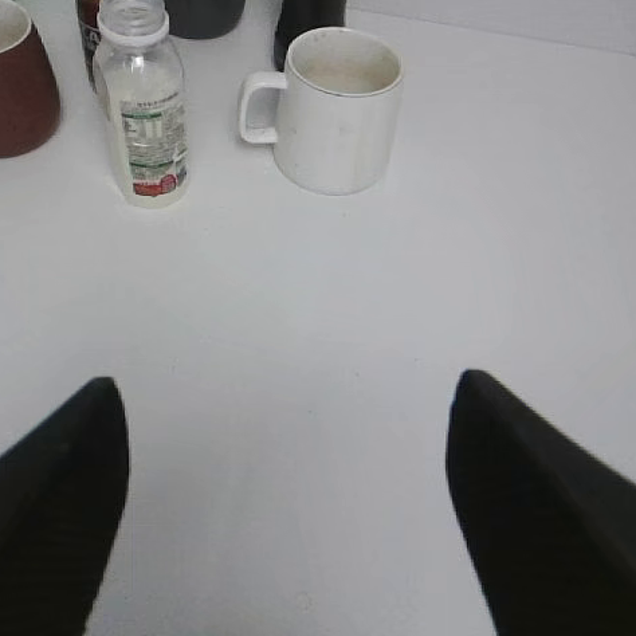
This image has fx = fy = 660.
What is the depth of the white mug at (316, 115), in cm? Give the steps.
True span ~ 11.4 cm
Opposite edges: (304, 187), (332, 27)
Apparent span = sqrt((332 - 304)**2 + (187 - 27)**2) = 162 px
Depth = focal length * true span / apparent span = 660 * 11.4 / 162 = 46.4 cm
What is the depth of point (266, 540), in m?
0.331
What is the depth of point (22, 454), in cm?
9.1
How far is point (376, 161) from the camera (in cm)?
47.8
